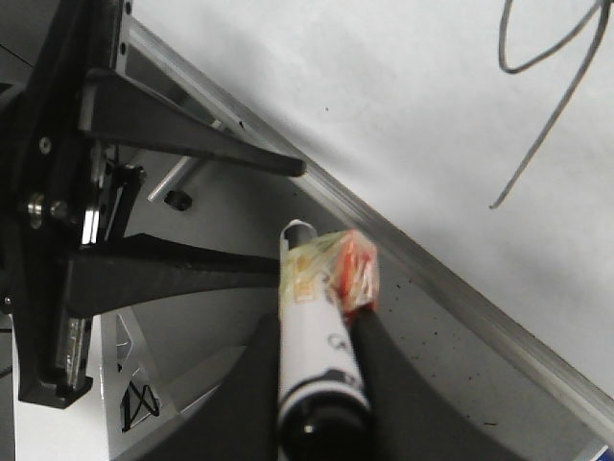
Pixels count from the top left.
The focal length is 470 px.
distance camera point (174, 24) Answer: Approximately 304 mm
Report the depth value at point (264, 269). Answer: Approximately 170 mm
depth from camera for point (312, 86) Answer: Approximately 243 mm
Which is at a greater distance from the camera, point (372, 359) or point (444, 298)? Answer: Point (444, 298)
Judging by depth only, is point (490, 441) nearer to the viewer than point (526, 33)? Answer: Yes
